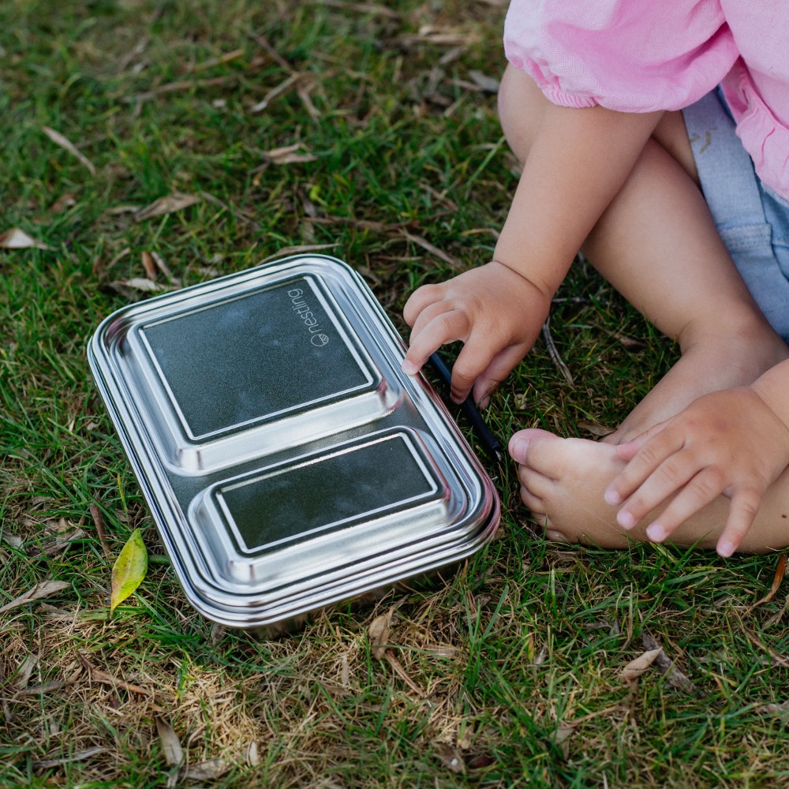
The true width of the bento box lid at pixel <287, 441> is 162 mm.
